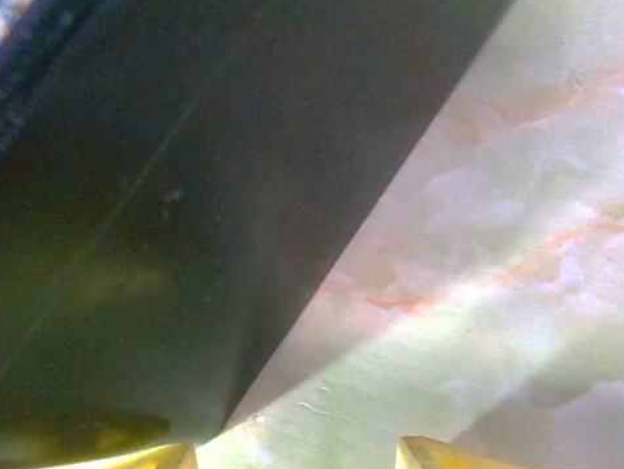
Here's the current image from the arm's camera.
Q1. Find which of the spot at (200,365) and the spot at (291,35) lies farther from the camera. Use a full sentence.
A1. Between the spot at (200,365) and the spot at (291,35), the one lying at greater depth is the spot at (200,365).

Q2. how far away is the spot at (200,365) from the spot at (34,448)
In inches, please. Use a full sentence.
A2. Measured in 3D, the distance from the spot at (34,448) to the spot at (200,365) is 1.2 inches.

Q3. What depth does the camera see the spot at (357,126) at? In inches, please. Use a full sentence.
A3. In camera coordinates, the spot at (357,126) has a depth of 3.5 inches.

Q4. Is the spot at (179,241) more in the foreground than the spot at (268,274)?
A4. yes

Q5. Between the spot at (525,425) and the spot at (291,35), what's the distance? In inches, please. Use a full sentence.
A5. Measured point to point, the spot at (525,425) and the spot at (291,35) are 3.1 inches apart.

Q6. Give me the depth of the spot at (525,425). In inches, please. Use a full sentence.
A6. From where the picture was taken, the spot at (525,425) is about 3.6 inches away.

